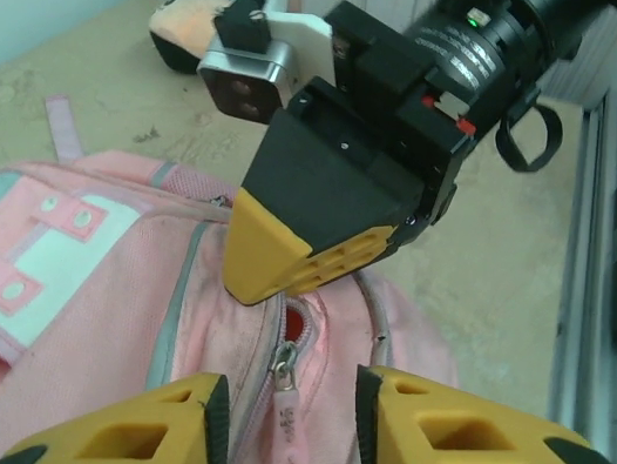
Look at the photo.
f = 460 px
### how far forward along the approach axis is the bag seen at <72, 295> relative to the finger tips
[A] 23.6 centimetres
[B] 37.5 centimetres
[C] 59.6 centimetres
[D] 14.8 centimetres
D

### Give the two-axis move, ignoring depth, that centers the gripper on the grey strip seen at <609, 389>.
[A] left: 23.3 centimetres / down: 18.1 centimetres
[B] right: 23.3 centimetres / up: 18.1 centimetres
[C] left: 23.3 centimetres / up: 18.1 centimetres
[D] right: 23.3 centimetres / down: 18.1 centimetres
D

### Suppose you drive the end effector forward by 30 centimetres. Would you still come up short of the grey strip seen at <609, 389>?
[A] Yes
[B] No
B

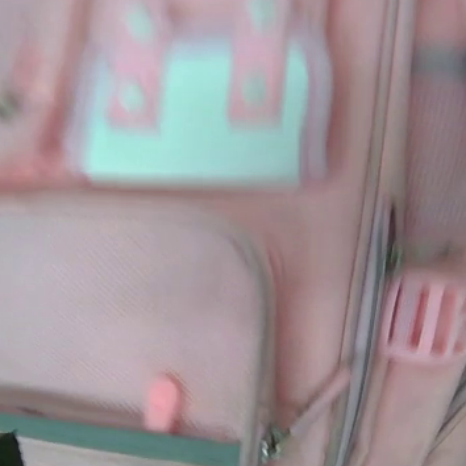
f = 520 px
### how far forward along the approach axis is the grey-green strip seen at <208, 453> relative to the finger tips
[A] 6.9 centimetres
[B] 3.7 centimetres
A

